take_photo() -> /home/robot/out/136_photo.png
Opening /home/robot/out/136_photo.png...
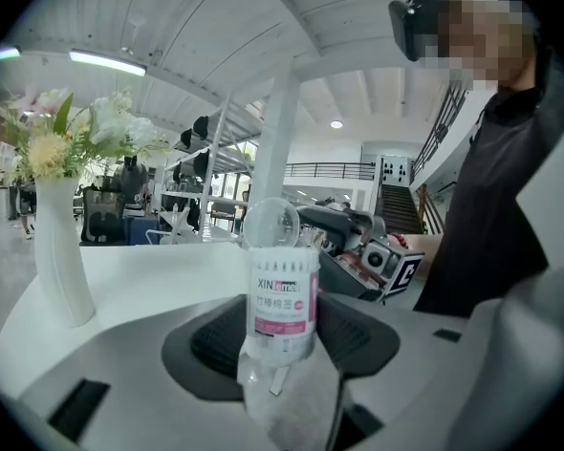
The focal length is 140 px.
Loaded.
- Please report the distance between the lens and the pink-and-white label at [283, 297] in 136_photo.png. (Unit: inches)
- Roughly 3.0 inches.
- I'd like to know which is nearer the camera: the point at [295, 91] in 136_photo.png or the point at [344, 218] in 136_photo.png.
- The point at [344, 218] in 136_photo.png.
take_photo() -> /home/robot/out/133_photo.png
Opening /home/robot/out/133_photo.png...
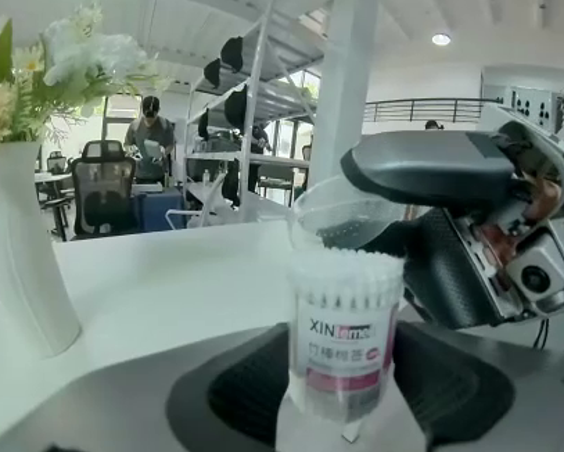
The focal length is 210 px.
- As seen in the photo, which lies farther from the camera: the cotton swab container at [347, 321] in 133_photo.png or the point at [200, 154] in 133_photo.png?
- The point at [200, 154] in 133_photo.png.
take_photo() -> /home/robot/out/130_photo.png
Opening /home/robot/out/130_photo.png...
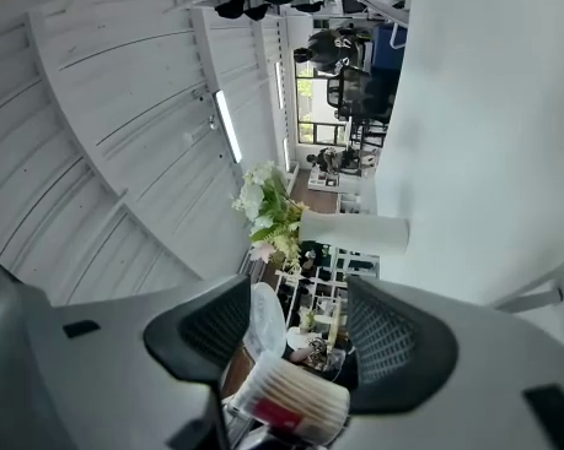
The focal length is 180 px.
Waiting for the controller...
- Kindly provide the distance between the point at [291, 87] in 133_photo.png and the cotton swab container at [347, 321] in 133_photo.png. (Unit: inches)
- Roughly 56.3 inches.
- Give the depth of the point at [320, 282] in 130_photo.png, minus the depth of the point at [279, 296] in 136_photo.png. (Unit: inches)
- 167.7 inches.
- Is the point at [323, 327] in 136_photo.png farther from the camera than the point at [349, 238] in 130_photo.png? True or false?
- False.
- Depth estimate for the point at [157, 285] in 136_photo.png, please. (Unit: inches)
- Roughly 11.0 inches.
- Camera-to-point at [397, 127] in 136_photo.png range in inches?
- Roughly 196.3 inches.
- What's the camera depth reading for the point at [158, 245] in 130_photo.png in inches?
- Roughly 85.5 inches.
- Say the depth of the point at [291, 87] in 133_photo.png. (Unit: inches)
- Roughly 46.6 inches.
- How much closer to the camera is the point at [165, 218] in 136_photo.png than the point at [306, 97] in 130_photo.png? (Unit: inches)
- 74.3 inches.
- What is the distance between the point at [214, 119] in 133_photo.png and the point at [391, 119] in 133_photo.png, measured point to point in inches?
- Roughly 237.2 inches.
